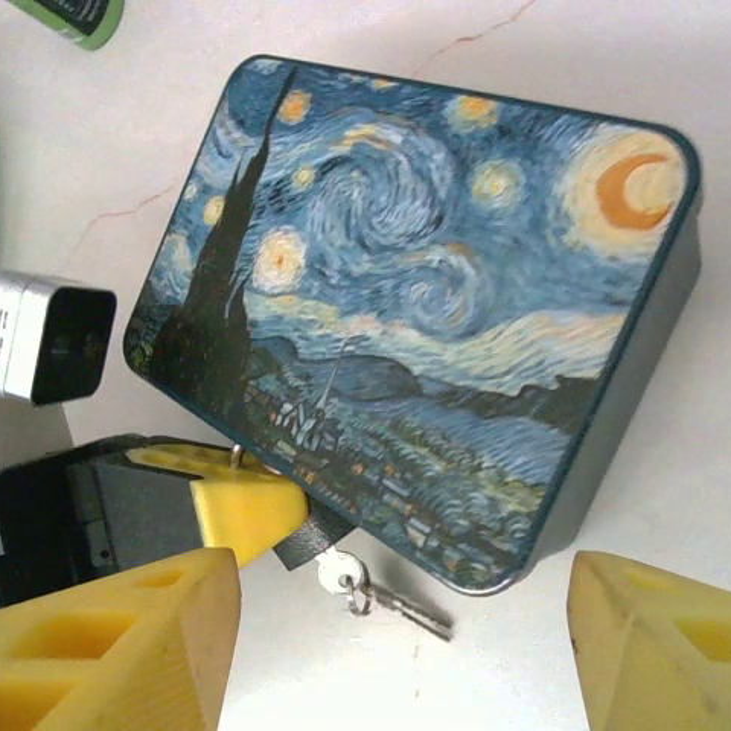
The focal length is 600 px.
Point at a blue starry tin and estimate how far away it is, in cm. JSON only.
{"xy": [430, 303], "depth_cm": 17.1}
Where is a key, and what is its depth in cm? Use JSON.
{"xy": [338, 573], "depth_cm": 23.3}
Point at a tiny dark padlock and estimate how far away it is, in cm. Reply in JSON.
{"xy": [300, 536], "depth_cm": 21.1}
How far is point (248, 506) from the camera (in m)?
0.20
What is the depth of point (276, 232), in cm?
20.1
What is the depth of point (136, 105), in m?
0.38
